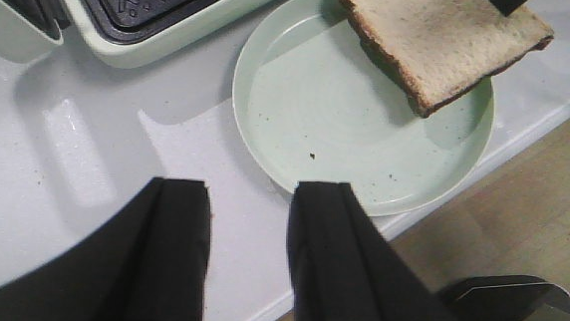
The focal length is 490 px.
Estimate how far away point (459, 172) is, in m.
0.339
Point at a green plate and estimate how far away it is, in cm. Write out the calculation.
Pixel: (321, 116)
Opposite edges: (242, 50), (463, 178)
Size in pixels = sqrt((463 - 242)^2 + (178 - 50)^2) = 255 px
True size: about 18.0 cm
Distance from the camera = focal length * true size / size in pixels = 490 * 18.0 / 255 = 34.6 cm
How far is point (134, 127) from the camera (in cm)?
37.9
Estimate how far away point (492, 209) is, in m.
1.114
